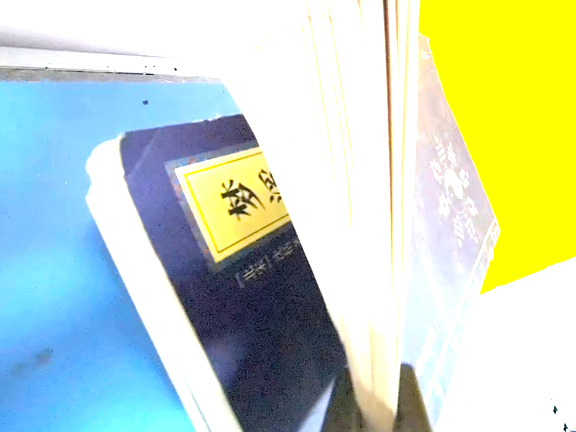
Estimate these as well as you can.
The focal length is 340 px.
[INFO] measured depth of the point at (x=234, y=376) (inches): 4.5
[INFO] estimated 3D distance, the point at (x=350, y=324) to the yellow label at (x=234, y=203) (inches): 2.6
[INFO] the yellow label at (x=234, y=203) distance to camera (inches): 5.0
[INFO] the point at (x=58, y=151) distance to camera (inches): 6.6
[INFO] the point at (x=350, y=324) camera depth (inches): 2.9
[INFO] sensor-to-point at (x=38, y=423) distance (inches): 5.2
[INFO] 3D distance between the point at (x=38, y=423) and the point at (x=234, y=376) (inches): 2.5
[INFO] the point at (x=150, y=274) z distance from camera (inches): 4.4
